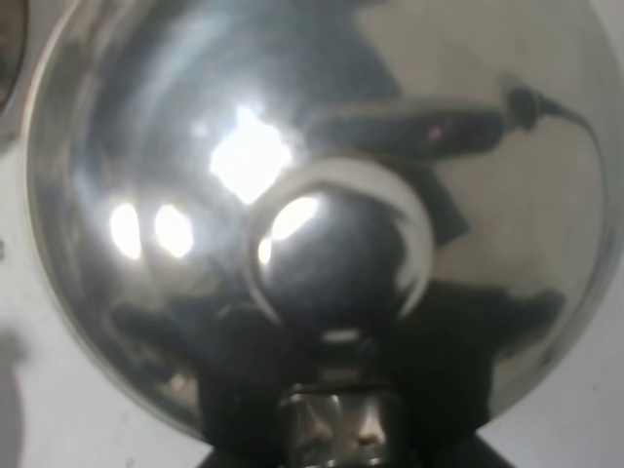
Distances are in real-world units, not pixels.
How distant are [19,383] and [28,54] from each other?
3.33 inches

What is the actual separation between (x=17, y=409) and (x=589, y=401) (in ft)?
0.550

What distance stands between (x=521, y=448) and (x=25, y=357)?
0.146 m

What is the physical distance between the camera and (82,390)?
6.25 inches

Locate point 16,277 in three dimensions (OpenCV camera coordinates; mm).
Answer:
(-76, 10, 153)

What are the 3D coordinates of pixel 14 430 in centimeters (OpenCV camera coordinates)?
(-7.8, 5.0, 15.5)

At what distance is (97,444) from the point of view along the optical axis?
160 millimetres

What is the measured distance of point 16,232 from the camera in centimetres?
15.3

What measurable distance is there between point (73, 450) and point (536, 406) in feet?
0.444

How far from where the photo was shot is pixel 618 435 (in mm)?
189

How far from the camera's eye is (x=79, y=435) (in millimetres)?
159

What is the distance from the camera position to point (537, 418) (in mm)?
183

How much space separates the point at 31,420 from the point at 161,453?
1.38 inches

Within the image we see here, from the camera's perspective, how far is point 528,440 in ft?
0.601

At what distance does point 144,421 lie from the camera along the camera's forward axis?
161 millimetres

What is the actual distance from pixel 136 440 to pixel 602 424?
14.2 cm

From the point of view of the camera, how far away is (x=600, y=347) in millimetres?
186

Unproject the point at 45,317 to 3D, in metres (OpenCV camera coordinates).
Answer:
(-0.069, 0.021, 0.155)
